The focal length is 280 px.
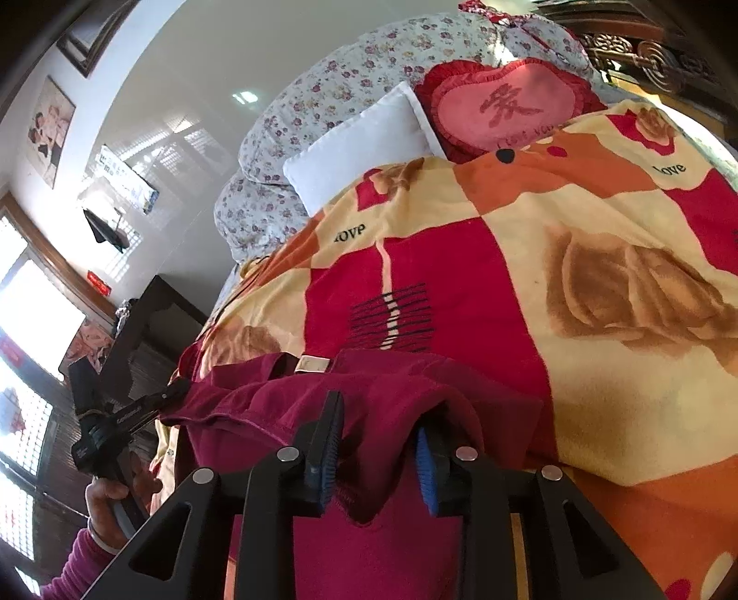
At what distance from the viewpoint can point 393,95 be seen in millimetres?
511

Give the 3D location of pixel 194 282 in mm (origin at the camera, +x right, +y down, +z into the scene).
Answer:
(-1123, -280, 1540)

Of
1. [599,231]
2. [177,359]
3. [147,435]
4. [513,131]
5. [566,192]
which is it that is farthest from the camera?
[177,359]

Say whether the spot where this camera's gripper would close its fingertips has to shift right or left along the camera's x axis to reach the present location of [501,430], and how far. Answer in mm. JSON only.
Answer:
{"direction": "right", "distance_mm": 62}

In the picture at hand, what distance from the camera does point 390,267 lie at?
0.32 metres

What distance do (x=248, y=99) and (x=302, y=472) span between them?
1.25m

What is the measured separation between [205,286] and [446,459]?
1.85m

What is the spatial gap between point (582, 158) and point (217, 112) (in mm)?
1252

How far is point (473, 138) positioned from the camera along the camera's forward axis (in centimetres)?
48.9

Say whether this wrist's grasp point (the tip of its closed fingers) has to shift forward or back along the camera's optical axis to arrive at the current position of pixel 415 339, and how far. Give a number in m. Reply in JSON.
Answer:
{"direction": "forward", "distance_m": 0.141}

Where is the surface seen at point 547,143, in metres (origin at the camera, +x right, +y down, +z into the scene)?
(0.249, -0.259, 0.283)

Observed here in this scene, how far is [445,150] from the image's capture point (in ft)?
1.82

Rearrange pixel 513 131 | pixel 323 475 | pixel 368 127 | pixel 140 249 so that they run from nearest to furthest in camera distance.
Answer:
pixel 323 475 < pixel 513 131 < pixel 368 127 < pixel 140 249

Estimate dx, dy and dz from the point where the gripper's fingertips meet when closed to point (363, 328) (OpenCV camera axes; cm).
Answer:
(-1.0, -3.5, 19.5)

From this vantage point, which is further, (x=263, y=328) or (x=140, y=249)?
(x=140, y=249)

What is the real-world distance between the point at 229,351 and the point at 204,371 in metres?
0.08

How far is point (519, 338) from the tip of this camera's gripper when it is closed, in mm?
137

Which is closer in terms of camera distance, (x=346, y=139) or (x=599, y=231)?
(x=599, y=231)

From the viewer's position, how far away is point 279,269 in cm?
43.7

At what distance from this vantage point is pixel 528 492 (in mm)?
63

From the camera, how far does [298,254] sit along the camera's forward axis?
0.43 metres

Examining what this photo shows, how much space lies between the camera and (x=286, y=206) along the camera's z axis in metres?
0.76

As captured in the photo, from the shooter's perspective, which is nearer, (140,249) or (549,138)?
(549,138)

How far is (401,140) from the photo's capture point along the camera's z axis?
1.752ft

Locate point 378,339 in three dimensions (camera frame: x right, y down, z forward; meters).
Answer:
(0.007, 0.014, 0.301)

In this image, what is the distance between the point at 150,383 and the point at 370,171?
2.52 metres

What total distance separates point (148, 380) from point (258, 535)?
2.68 meters
